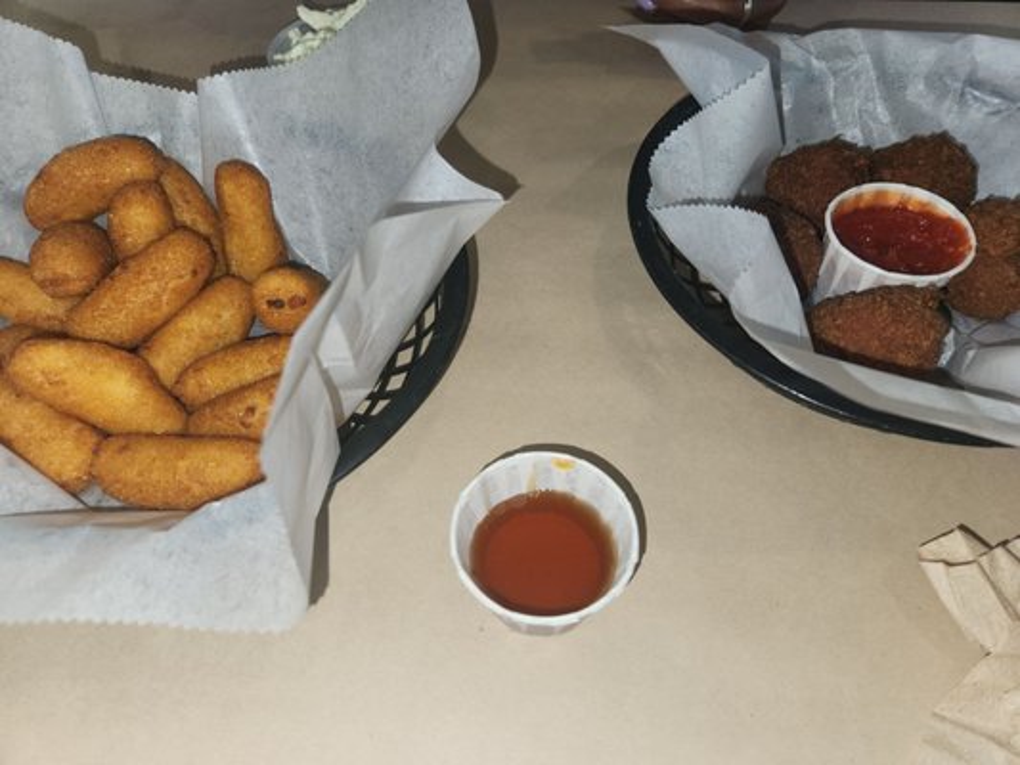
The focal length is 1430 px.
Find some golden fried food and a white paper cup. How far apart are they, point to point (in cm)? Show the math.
Golden fried food: at (94, 385), depth ≈ 48.1 cm
White paper cup: at (538, 480), depth ≈ 48.3 cm
Difference in the image plane ≈ 15.3 cm
Depth difference = 48.3 − 48.1 = 0.2 cm
Distance = √(difference in the image plane² + depth difference²) = √(15.3² + 0.2²) = 15.3 cm
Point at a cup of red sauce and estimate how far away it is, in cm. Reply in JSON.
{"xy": [544, 540], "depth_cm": 47.4}
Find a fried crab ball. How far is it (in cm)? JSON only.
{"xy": [883, 327], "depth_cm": 50.2}
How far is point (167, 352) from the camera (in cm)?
50.6
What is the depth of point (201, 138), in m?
0.537
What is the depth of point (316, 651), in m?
0.474
